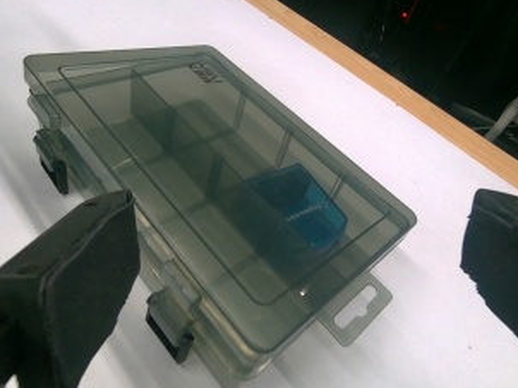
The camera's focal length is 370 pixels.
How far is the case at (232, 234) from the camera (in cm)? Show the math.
True size ≈ 21.8 cm
Edges: (25, 63), (356, 336)
Apparent size = √((356 - 25)² + (336 - 63)²) = 429 px
Depth = focal length × true size / apparent size = 370 × 21.8 / 429 = 18.8 cm
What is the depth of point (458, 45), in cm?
139.6
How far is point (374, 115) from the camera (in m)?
0.373
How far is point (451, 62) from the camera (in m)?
1.432
